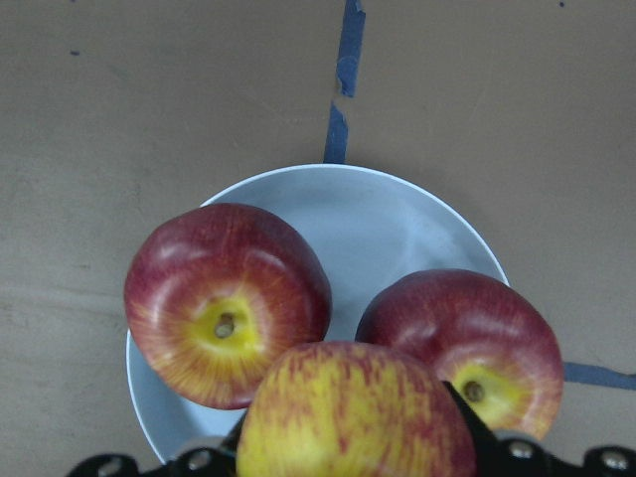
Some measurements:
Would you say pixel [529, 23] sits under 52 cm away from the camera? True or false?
True.
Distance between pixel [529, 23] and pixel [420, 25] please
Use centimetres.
About 5.1 cm.
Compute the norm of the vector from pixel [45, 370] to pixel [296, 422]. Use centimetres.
About 19.2 cm.
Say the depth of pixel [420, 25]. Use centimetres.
About 21.3 cm.
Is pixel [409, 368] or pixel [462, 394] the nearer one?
Pixel [409, 368].
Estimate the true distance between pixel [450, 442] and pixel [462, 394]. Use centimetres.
About 6.8 cm.
